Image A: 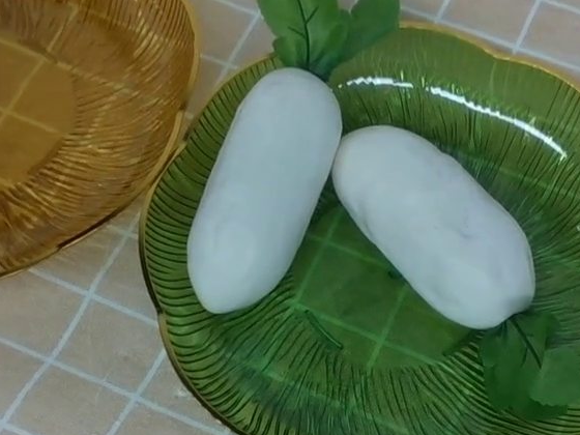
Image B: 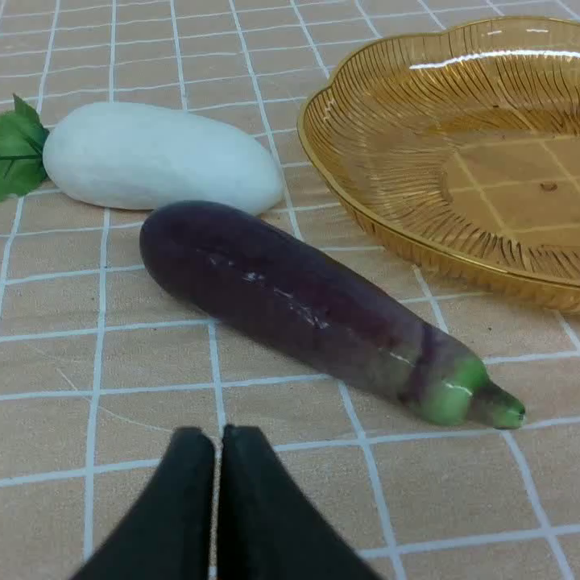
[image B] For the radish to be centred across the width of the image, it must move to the right.
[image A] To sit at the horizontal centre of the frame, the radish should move left.
